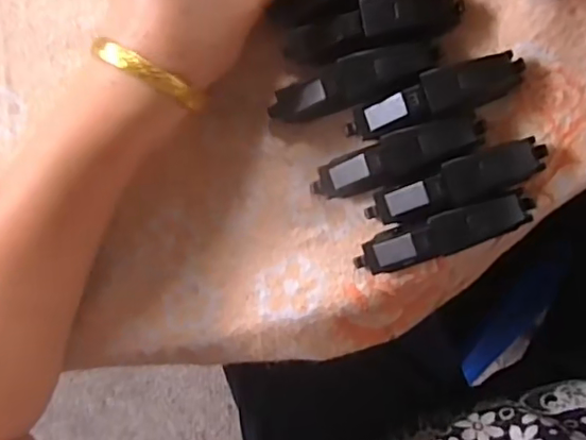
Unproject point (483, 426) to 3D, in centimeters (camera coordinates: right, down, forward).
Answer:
(10.7, 11.5, 33.5)

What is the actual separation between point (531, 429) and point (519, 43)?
20.1 centimetres

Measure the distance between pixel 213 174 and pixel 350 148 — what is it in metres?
0.07

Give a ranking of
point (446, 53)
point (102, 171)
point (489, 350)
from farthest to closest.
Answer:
point (489, 350) → point (446, 53) → point (102, 171)

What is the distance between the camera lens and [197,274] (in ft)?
0.99

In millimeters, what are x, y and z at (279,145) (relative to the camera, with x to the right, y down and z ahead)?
(-6, -37, 293)

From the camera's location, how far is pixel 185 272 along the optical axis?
301mm

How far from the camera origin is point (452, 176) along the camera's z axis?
0.26 meters

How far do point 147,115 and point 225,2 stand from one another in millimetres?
57

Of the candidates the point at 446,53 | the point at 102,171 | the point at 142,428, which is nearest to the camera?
the point at 102,171

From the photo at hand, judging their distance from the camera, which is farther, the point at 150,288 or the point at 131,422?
the point at 131,422

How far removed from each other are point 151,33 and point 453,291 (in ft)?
0.66

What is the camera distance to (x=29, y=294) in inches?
10.19

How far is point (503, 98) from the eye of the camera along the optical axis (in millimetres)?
277

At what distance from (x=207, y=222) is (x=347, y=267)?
2.88 inches

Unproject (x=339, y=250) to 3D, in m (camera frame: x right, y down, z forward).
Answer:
(0.022, 0.015, 0.291)

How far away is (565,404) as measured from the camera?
0.36 metres

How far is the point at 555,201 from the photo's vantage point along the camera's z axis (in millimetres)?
276

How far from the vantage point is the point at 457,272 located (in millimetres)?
314

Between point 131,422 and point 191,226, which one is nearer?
point 191,226

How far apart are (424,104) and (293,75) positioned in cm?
6.7

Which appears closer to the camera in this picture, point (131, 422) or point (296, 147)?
point (296, 147)

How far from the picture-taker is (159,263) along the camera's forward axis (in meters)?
0.30
